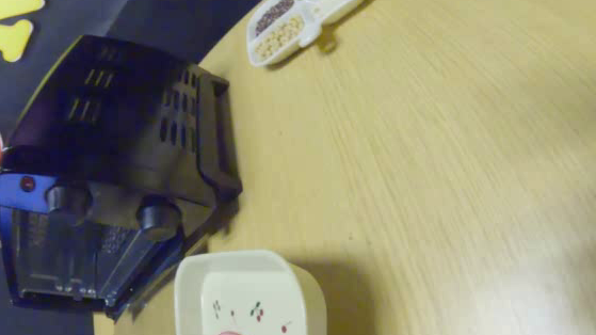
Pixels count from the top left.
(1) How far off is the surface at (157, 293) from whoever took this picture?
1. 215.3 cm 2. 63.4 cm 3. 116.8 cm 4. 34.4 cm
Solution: 4.
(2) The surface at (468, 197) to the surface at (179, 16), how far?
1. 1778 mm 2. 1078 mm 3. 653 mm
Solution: 3.
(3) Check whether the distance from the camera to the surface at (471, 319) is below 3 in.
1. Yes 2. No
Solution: 2.
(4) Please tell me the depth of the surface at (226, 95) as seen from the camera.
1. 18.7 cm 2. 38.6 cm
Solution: 2.
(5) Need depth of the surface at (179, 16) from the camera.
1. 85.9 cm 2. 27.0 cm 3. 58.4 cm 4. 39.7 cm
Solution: 3.
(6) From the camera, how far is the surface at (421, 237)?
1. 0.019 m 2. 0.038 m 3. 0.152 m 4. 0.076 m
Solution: 3.
